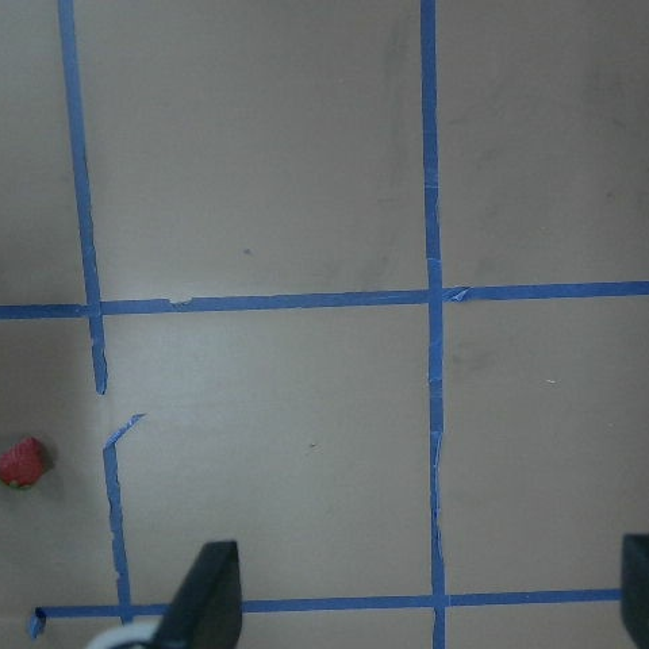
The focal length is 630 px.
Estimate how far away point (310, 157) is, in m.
0.433
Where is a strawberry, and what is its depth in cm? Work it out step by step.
Pixel: (18, 469)
Edge pixels: (8, 450), (37, 479)
Size in the image = √((37 − 8)² + (479 − 450)²) = 41 px
True size ≈ 3.0 cm
Depth = focal length × true size ÷ size in the image = 630 × 3.0 ÷ 41 = 46.1 cm
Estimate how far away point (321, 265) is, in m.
0.445
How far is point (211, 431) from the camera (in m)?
0.464
